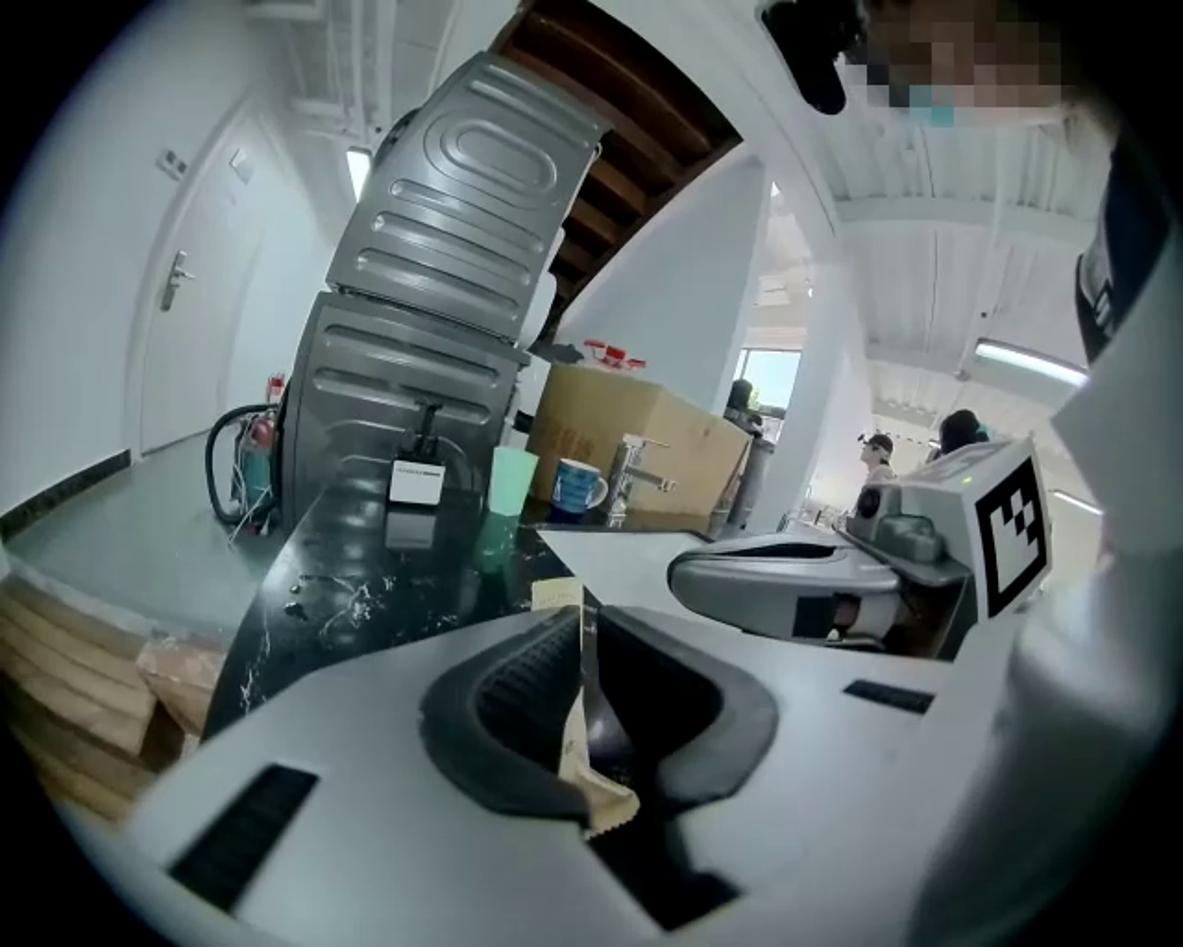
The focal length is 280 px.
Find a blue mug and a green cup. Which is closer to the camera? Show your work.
Blue mug: at (581, 489), depth: about 45.9 cm
Green cup: at (514, 465), depth: about 39.2 cm
Compare the depths: 39.2 < 45.9
Closer: green cup
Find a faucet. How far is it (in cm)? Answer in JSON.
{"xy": [625, 468], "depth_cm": 54.7}
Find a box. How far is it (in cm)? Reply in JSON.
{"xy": [588, 409], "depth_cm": 75.7}
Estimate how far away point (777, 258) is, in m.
1.746
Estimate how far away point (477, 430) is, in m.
0.658
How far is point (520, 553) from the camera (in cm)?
30.5
